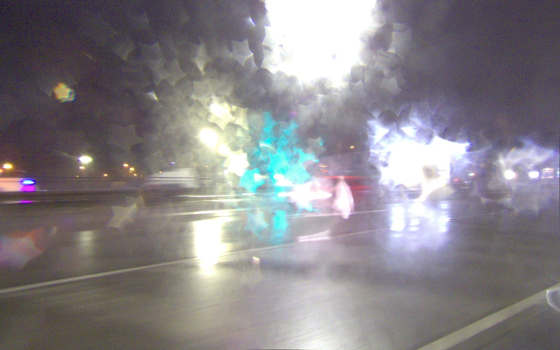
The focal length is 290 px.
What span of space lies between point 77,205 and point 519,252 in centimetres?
1419

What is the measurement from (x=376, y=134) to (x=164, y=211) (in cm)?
1457

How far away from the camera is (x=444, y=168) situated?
46.2m

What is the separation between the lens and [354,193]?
1261 centimetres

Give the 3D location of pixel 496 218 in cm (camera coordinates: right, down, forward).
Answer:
(733, 137, 982)

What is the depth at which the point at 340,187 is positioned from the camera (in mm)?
12329

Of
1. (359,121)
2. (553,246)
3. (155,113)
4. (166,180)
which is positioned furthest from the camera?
(359,121)

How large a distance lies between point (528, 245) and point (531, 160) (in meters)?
34.0

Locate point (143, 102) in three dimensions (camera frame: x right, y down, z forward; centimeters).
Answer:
(-586, -304, 1215)

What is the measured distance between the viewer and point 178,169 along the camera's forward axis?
56.3ft

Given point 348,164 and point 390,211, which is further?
point 348,164

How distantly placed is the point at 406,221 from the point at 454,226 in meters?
1.29

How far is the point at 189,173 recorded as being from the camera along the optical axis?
683 inches

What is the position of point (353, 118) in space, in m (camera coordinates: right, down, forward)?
(4.62, -3.64, 18.71)

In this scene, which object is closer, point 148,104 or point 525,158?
point 148,104

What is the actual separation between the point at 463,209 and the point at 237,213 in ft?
30.7

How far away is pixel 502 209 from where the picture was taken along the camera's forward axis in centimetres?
1207

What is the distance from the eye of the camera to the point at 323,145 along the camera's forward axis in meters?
42.5

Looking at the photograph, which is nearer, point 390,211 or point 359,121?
point 390,211

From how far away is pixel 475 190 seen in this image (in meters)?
24.7

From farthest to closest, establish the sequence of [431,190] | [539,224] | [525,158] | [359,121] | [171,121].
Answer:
[525,158]
[431,190]
[359,121]
[171,121]
[539,224]

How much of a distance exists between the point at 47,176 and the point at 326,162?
3175cm

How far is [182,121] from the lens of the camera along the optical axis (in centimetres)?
1290
